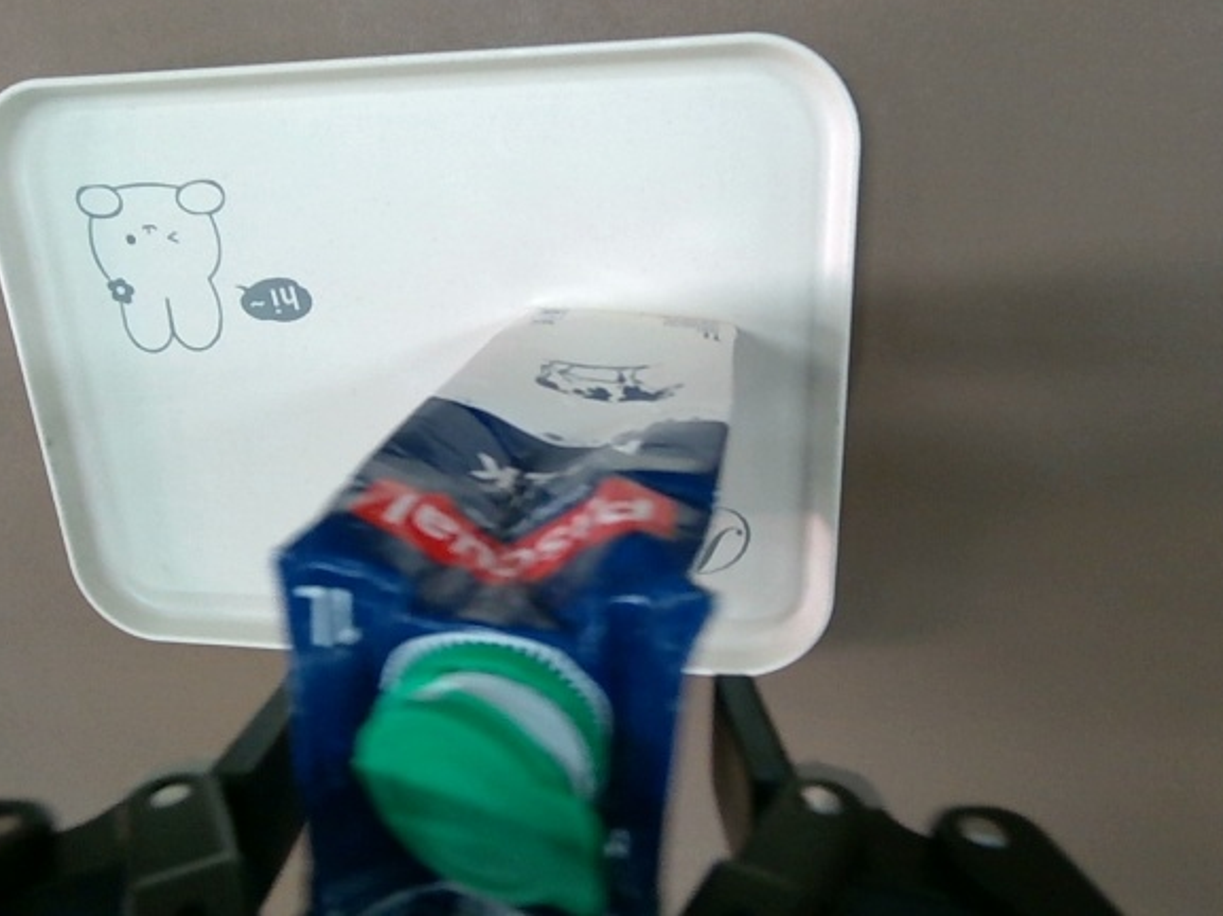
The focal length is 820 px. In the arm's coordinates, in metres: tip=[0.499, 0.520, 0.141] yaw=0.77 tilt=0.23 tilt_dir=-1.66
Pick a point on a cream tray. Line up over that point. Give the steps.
Cream tray: pixel (429, 219)
Spot straight below the gripper: (616, 472)
Error right in the image: about -0.066 m
Error up in the image: about 0.090 m
Image right, in the arm's axes = (cos(yaw), sin(yaw)) = (cos(0.77), sin(0.77)) = (0.718, 0.696)
Image up, in the arm's axes = (-sin(yaw), cos(yaw)) = (-0.696, 0.718)
Move = error right * image right + error up * image up = -0.066 * (0.718, 0.696) + 0.090 * (-0.696, 0.718) = (-0.110, 0.019) m
New position = tip + move = (0.499, 0.520) + (-0.110, 0.019) = (0.389, 0.539) m
Length of the move = sqrt((-0.110)^2 + 0.019^2) = 0.112 m
Lined up before the move (within 0.02 m)? 0.112 >= 0.02, so no
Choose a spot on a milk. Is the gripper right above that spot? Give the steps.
Milk: pixel (511, 577)
Spot straight below the gripper: (616, 472)
Error right in the image: about 0.007 m (measured parallel to the ground, though from here the point appears left of the landing spot)
Error up in the image: about 0.047 m (measured parallel to the ground, though from here the point appears below the landing spot)
Image right, in the arm's axes = (cos(yaw), sin(yaw)) = (cos(0.77), sin(0.77)) = (0.718, 0.696)
Image up, in the arm's axes = (-sin(yaw), cos(yaw)) = (-0.696, 0.718)
Move = error right * image right + error up * image up = 0.007 * (0.718, 0.696) + 0.047 * (-0.696, 0.718) = (-0.028, 0.039) m
New position = tip + move = (0.499, 0.520) + (-0.028, 0.039) = (0.471, 0.559) m
Length of the move = sqrt((-0.028)^2 + 0.039^2) = 0.048 m
Lined up (within 0.02 m)? 0.048 >= 0.02, so no
